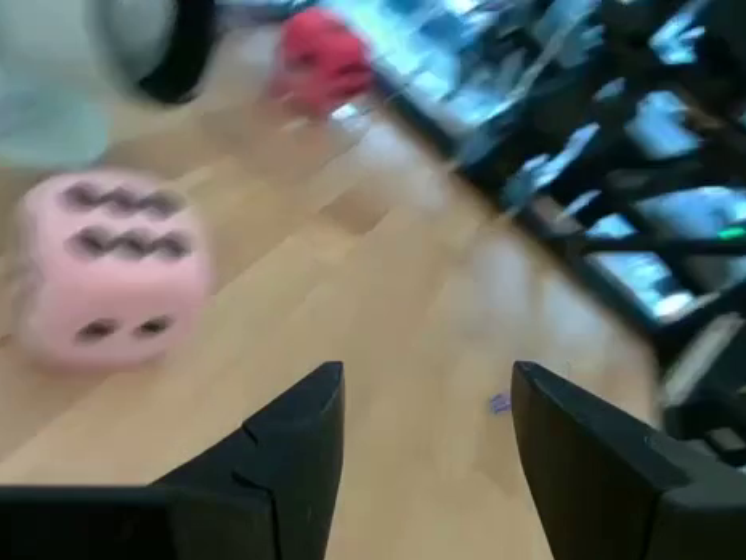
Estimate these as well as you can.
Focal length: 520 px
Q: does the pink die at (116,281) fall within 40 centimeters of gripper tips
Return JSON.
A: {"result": true}
